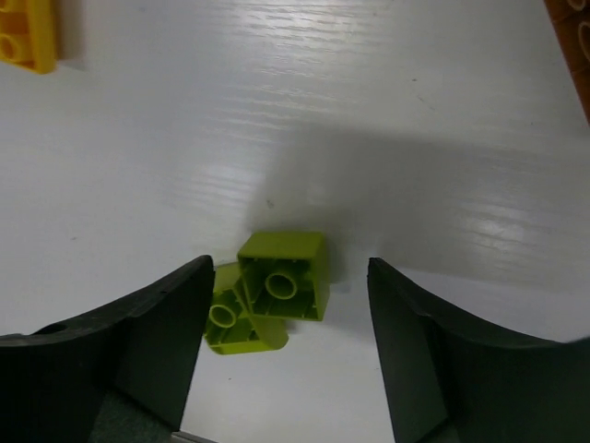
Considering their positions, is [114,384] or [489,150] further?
[489,150]

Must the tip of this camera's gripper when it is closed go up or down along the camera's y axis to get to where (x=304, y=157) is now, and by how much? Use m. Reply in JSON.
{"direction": "up", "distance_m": 0.043}

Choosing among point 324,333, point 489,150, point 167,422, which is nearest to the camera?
point 167,422

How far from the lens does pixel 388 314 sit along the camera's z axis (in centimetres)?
10.9

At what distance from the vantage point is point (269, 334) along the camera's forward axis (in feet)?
0.546

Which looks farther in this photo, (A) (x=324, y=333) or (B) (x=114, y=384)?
(A) (x=324, y=333)

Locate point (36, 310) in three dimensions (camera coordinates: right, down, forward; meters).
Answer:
(-0.178, 0.061, 0.238)

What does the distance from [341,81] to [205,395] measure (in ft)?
0.685

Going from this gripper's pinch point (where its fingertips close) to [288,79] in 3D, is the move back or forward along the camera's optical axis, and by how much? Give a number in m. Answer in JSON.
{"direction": "back", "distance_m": 0.020}

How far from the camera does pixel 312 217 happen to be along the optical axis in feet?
0.500

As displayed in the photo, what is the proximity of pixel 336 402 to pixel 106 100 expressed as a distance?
0.191 meters

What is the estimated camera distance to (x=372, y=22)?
11.5 cm

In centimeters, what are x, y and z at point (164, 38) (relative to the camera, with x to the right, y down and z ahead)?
(-5.2, -6.8, 13.4)

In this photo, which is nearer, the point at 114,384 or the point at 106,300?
the point at 114,384

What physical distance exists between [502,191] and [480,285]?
0.041 m

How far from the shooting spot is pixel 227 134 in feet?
0.476

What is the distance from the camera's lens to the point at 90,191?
178 millimetres

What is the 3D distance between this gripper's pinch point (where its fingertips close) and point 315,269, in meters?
0.016

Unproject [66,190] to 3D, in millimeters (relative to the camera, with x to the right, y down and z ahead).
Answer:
(-120, -14, 182)

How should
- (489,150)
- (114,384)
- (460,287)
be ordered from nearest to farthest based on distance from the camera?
(114,384) < (489,150) < (460,287)

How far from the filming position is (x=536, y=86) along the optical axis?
0.364 feet

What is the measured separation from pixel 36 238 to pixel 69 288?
3.5 cm

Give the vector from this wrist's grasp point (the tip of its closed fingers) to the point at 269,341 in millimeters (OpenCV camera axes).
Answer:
(-10, 37, 17)

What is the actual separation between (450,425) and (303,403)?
6.24 inches

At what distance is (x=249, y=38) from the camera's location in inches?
4.98

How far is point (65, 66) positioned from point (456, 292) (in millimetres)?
189

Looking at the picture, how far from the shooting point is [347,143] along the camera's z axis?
0.135 m
